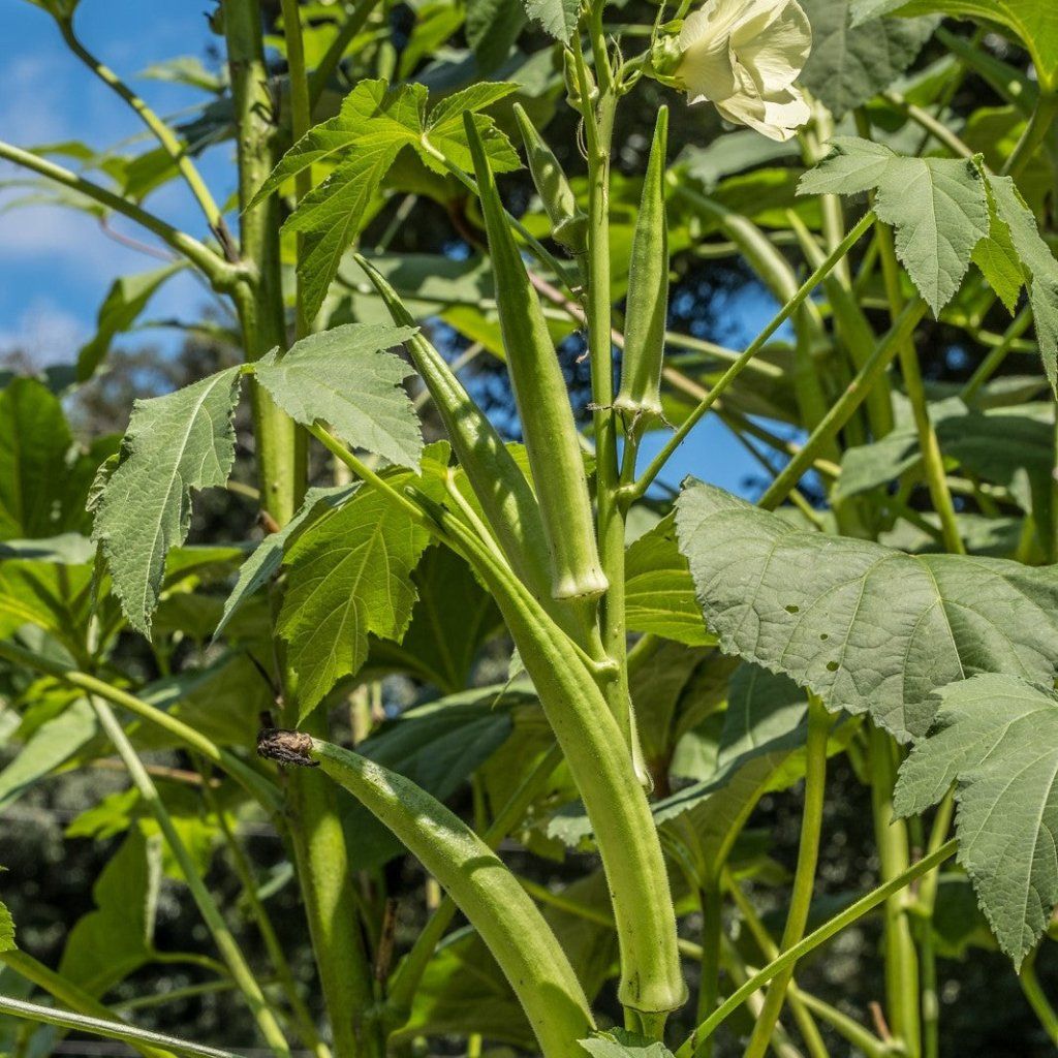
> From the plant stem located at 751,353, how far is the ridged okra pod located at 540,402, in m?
0.077 meters
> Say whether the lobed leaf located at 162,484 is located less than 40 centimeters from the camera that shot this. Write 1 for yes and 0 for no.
0
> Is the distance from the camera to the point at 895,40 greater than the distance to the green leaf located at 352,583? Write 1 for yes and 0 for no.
1
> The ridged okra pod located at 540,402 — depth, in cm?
70.1 centimeters
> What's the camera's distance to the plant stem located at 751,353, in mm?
714 millimeters
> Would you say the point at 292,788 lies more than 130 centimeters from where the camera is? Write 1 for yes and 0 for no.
0
